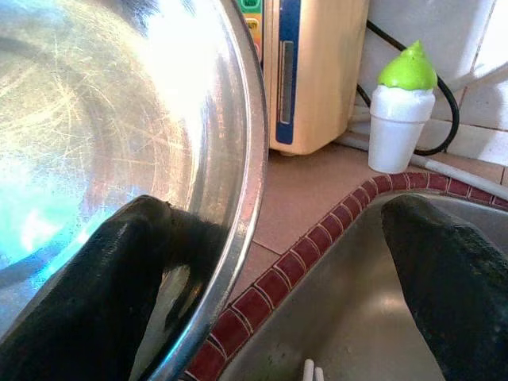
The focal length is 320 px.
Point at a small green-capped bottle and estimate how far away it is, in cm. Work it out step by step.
Position in the image: (404, 107)
Edge pixels: (374, 169), (424, 50)
Span in pixels = sqrt((424 - 374)**2 + (169 - 50)**2) = 129 px
Actual span ~ 11.3 cm
Depth = focal length * actual span / span in pixels = 320 * 11.3 / 129 = 28.0 cm
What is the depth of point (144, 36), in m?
0.11
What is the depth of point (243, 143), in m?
0.09
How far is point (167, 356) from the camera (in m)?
0.07
